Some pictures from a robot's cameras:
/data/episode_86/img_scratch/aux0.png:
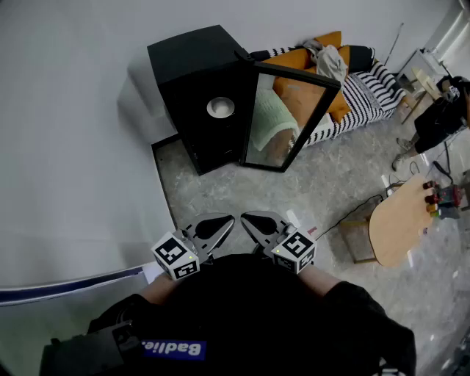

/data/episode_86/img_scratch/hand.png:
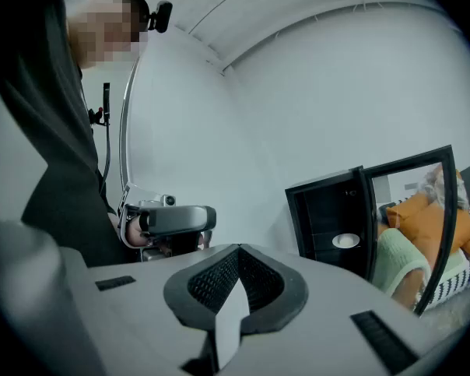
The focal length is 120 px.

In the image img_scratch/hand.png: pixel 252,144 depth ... 117 cm
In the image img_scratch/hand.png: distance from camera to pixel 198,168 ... 62 cm
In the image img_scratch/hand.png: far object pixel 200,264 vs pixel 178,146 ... pixel 178,146
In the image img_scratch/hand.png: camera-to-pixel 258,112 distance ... 111 cm
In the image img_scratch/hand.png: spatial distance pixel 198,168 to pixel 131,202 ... 51 cm
